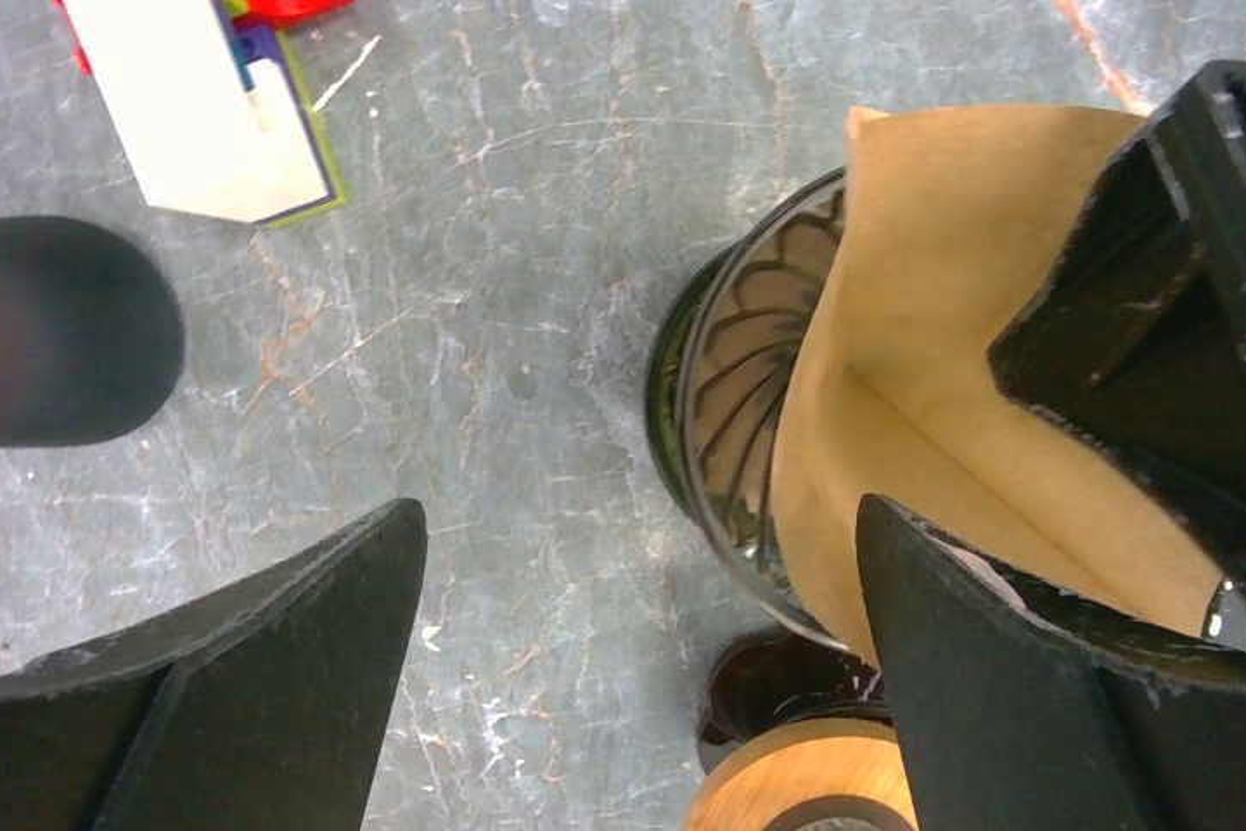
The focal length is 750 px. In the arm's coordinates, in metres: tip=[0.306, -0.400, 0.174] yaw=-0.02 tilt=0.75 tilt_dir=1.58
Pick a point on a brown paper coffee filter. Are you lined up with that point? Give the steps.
Brown paper coffee filter: pixel (1059, 502)
Where the gripper would land if lowered vertically: (651, 412)
Gap right in the picture: about 0.088 m
Gap up in the picture: about -0.001 m
Picture right, in the arm's axes = (cos(yaw), sin(yaw)) = (cos(-0.02), sin(-0.02)) = (1.000, -0.020)
Picture up, in the arm's axes = (-sin(yaw), cos(yaw)) = (0.020, 1.000)
Move = gap right * picture right + gap up * picture up = 0.088 * (1.000, -0.020) + (-0.001) * (0.020, 1.000) = (0.088, -0.003) m
New position = tip + move = (0.306, -0.400) + (0.088, -0.003) = (0.394, -0.403) m
Length of the move = sqrt(0.088^2 + (-0.003)^2) = 0.088 m
Lined up (within 0.02 m)? 0.088 >= 0.02, so no
